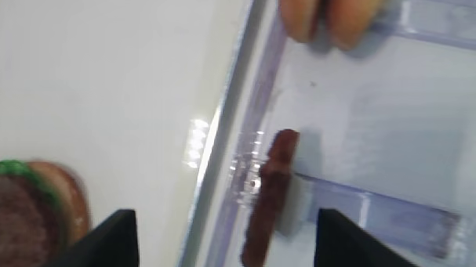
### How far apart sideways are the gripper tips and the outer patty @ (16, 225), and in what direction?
15.8 centimeters left, approximately.

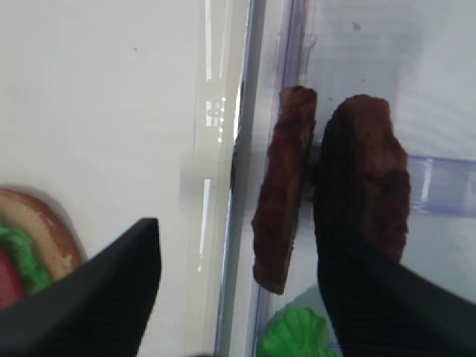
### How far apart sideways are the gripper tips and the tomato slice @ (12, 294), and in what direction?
12.4 centimeters left, approximately.

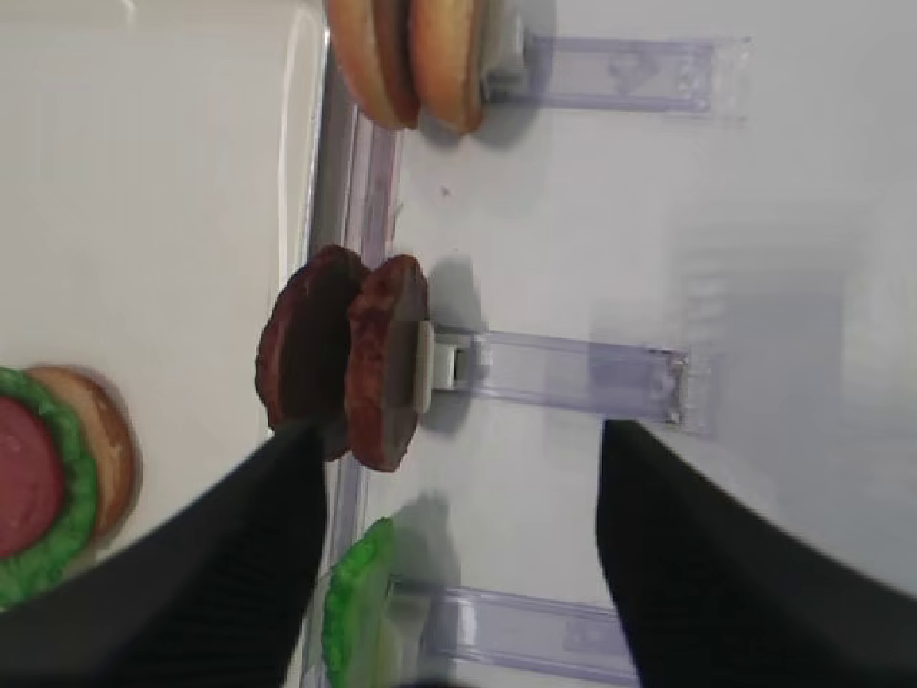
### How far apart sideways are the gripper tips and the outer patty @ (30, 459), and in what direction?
20.6 centimeters left, approximately.

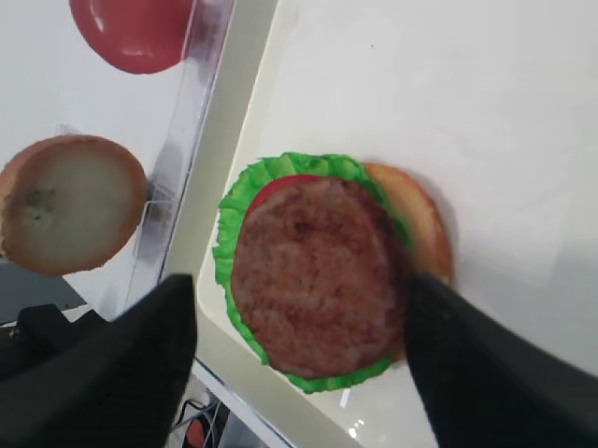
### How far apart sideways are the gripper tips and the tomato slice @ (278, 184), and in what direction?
1.0 centimeters left, approximately.

